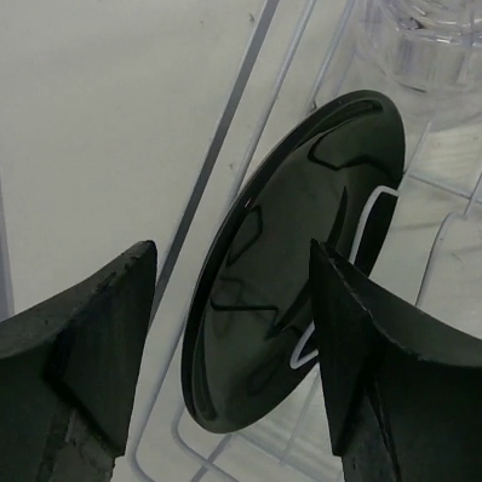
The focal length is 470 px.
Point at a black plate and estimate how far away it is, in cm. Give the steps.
Pixel: (308, 194)
Edge pixels: (205, 427), (363, 90)
Size in the image = √((363 − 205)² + (427 − 90)²) = 372 px
Actual size ≈ 13.0 cm
Depth = focal length × actual size ÷ size in the image = 470 × 13.0 ÷ 372 = 16.4 cm
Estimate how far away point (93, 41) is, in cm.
32.0
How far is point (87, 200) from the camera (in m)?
0.32
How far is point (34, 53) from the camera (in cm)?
33.5
